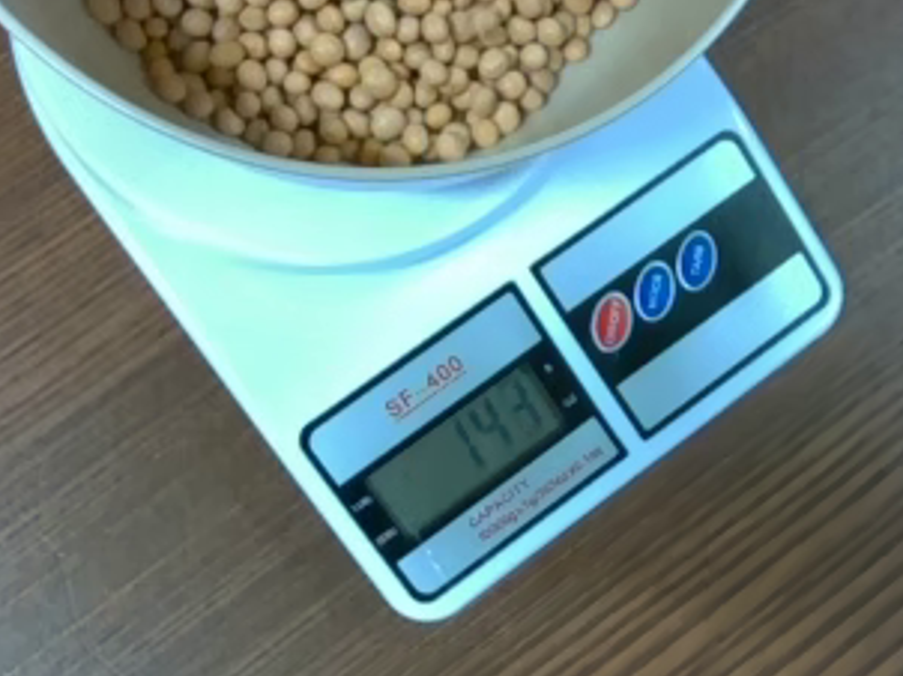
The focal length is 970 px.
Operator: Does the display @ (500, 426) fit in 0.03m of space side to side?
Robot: Yes
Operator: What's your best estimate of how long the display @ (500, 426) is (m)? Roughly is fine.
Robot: Roughly 0.05m.
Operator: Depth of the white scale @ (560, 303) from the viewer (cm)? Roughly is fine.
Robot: Approximately 25cm.
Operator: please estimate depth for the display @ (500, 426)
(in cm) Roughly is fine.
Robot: 25cm or so.
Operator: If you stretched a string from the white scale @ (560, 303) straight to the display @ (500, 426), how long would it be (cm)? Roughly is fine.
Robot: Around 4cm, point to point.
